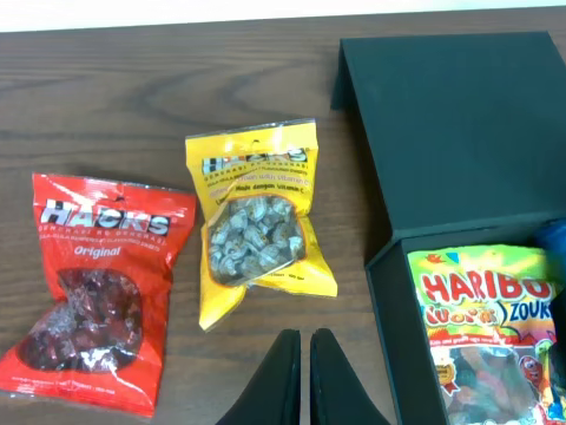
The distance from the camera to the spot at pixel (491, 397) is 270 mm.
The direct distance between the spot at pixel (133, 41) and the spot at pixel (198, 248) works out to 238 mm.
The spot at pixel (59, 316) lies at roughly 269 mm from the camera.
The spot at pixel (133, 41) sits 406 mm from the camera.
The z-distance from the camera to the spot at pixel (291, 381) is 69 mm.
